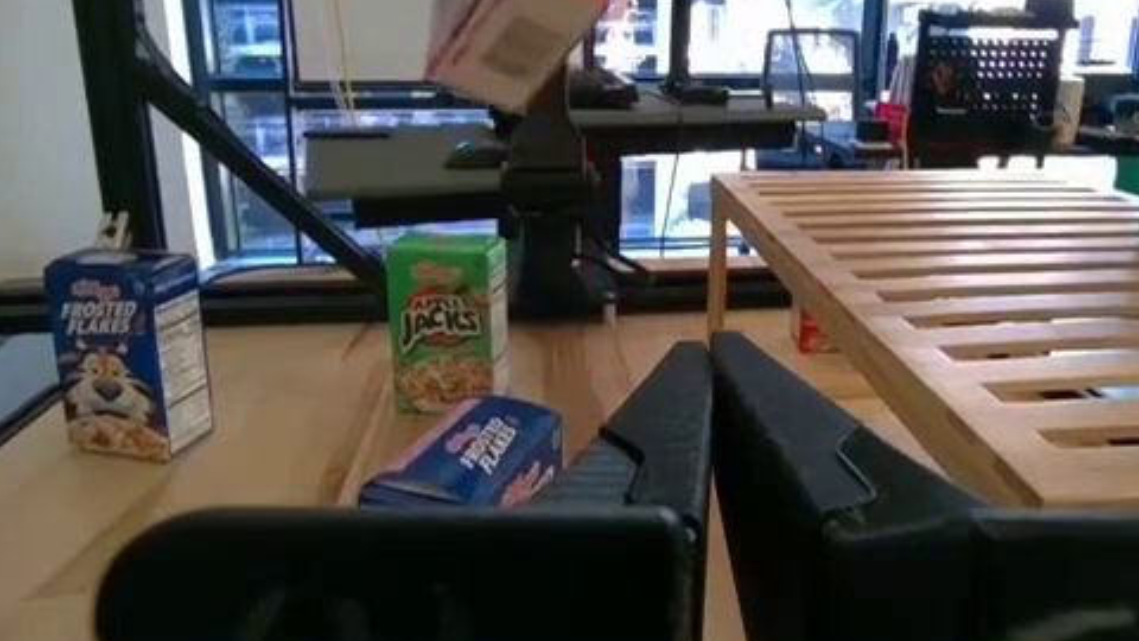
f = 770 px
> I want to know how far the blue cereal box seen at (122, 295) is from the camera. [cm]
45.7 centimeters.
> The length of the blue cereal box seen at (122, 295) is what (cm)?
13.0 centimeters.
